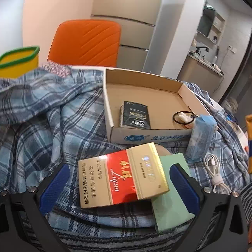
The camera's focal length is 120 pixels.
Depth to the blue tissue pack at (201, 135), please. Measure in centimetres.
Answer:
15.7 cm
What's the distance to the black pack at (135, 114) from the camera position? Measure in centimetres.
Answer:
19.4 cm
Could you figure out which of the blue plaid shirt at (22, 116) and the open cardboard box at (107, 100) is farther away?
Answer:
the open cardboard box
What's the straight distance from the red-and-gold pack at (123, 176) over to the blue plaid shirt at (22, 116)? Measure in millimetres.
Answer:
144 mm
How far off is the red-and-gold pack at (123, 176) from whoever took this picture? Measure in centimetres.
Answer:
10.7 cm
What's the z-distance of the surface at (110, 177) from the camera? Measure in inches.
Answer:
4.2 in
